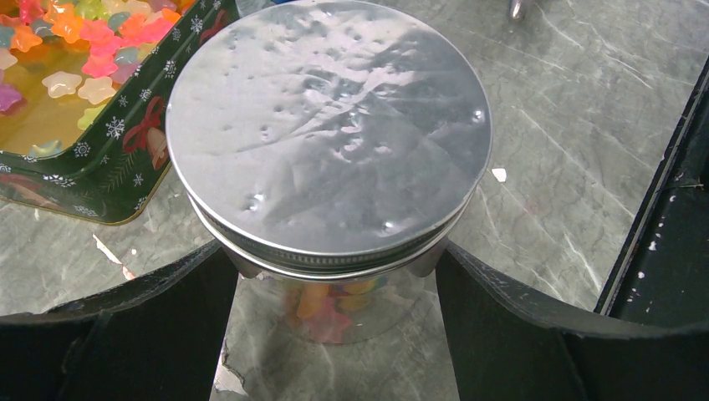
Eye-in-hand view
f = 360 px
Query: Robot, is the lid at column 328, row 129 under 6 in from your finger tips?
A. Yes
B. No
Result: A
